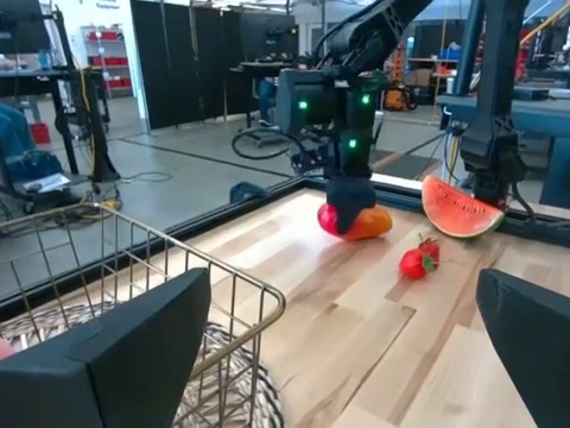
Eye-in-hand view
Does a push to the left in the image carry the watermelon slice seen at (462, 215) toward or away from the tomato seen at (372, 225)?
Toward.
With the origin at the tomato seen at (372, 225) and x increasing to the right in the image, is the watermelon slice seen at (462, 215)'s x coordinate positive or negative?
Positive.
